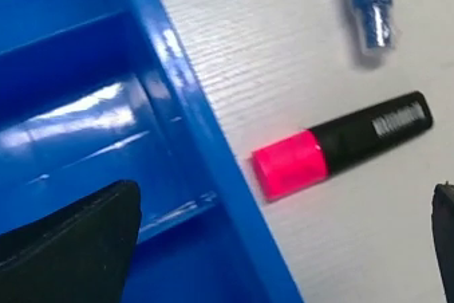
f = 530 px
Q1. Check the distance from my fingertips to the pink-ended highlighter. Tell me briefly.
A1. Roughly 4.6 inches.

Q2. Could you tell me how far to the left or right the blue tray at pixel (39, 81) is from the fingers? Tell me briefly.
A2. Maybe 4.3 inches left.

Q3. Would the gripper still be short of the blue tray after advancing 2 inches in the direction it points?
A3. yes

